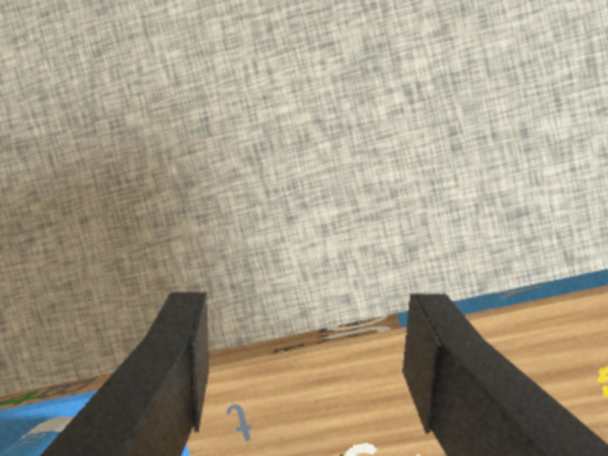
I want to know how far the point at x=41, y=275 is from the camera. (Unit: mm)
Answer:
1086 millimeters.
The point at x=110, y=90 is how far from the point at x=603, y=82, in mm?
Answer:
812 millimeters.
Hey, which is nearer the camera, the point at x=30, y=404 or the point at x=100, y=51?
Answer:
The point at x=30, y=404.
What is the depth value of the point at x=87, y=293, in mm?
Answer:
1082 millimeters.
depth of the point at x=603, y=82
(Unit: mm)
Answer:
986 millimeters.
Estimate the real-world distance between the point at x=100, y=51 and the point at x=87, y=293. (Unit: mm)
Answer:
433 millimeters.
